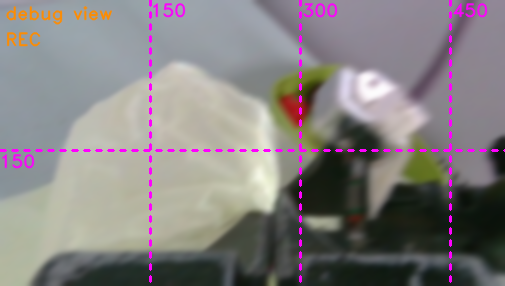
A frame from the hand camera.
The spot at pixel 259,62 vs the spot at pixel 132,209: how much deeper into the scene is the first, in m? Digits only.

0.600

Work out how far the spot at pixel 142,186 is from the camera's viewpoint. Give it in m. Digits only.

0.150

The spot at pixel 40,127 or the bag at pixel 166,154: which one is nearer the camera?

bag at pixel 166,154

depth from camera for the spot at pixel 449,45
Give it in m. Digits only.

0.682

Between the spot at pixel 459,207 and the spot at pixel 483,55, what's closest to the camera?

spot at pixel 459,207

